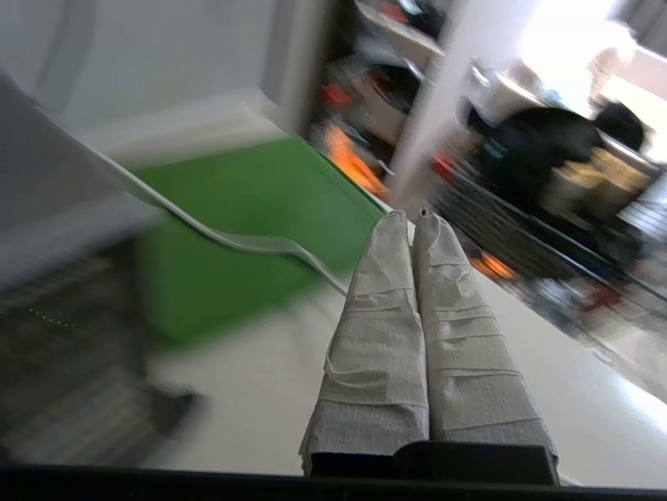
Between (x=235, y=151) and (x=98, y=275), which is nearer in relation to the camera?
(x=98, y=275)

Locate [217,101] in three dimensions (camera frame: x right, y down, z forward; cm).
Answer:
(-19.0, -24.4, 75.1)

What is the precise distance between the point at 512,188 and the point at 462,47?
0.583m

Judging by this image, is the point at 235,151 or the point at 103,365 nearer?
the point at 103,365

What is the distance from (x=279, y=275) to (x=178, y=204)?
0.550ft

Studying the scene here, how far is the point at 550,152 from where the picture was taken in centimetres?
100.0

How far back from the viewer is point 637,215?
2.883 ft

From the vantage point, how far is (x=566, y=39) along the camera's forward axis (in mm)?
2367

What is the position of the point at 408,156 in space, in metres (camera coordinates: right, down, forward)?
(0.260, -0.321, 1.532)

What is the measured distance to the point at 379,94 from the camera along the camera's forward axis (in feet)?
5.332

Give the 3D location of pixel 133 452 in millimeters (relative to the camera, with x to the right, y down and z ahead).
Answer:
(-152, 153, 350)

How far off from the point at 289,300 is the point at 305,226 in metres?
0.120

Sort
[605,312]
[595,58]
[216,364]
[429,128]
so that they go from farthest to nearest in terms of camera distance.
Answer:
[595,58]
[429,128]
[605,312]
[216,364]

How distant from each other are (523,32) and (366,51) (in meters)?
0.812

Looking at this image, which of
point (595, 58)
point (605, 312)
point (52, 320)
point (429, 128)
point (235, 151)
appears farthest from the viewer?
point (595, 58)

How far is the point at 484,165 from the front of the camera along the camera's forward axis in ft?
3.466

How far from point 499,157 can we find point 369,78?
27.25 inches

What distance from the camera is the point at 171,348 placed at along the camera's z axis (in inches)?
18.53

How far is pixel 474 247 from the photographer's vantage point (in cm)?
117.5

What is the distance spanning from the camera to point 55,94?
0.552 m

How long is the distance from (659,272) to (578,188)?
0.252 metres

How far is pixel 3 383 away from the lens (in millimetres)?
211

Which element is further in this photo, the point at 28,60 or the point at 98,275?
the point at 28,60
